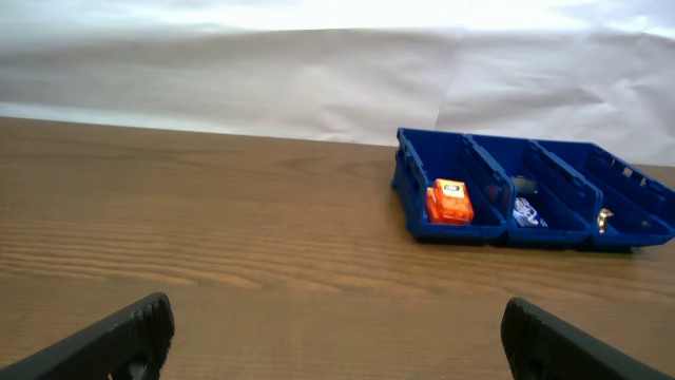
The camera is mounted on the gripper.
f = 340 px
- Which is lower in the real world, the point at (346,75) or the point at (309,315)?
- the point at (309,315)
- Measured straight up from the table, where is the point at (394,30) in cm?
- 19.4 cm
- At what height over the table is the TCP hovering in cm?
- 16.8 cm
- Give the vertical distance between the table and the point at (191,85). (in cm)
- 8.2 cm
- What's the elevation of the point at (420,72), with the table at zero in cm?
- 13.6 cm
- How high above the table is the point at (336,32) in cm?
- 18.3 cm
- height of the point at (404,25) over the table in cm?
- 20.3 cm
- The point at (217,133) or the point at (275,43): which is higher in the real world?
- the point at (275,43)
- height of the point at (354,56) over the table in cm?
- 15.1 cm
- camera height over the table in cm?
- 24.9 cm
